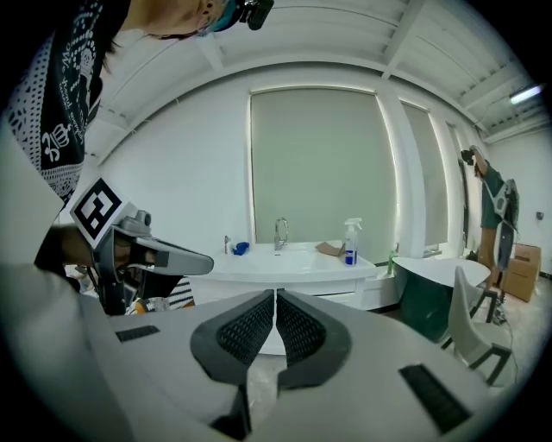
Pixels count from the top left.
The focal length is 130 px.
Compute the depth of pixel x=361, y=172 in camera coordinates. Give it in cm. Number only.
114.3
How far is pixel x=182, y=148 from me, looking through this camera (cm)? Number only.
110.6
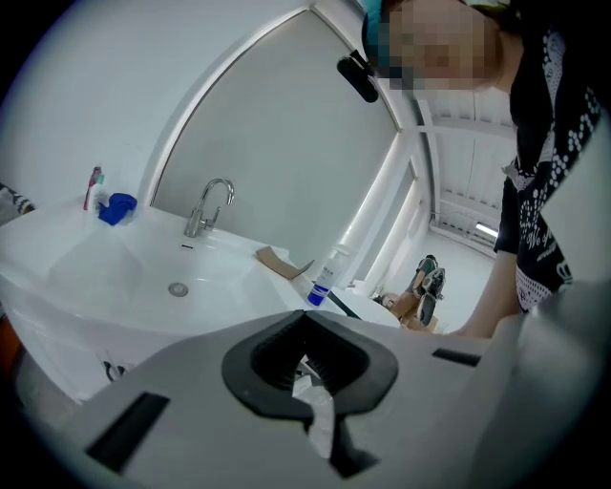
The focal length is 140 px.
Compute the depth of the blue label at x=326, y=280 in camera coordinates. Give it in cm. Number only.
47.4
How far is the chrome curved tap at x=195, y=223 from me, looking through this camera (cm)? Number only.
46.9
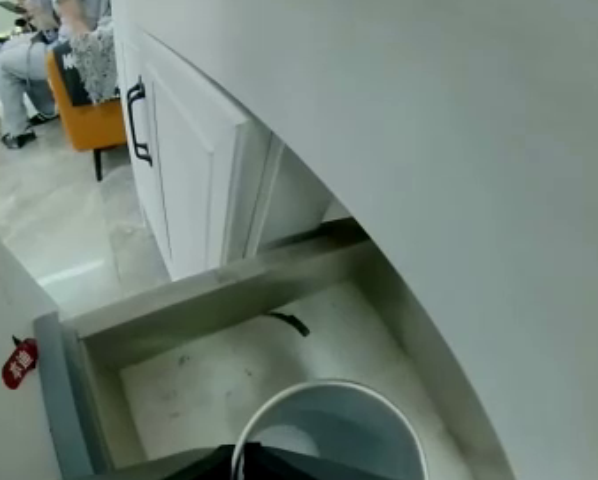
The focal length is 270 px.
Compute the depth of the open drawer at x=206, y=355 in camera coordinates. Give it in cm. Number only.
15.6
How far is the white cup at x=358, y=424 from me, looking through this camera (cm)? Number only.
10.9
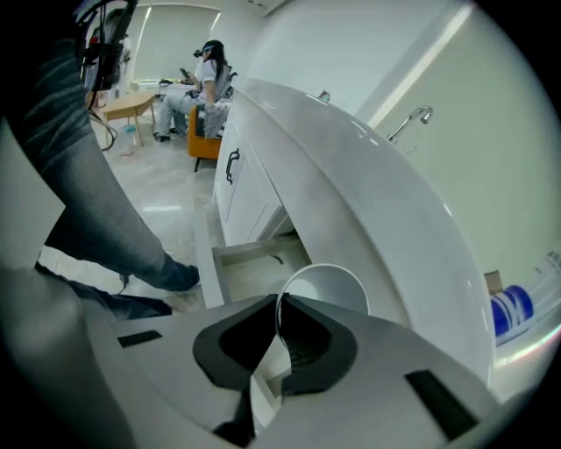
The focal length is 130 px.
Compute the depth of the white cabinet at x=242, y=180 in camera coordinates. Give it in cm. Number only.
37.1
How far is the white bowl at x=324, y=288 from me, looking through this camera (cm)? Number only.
12.8
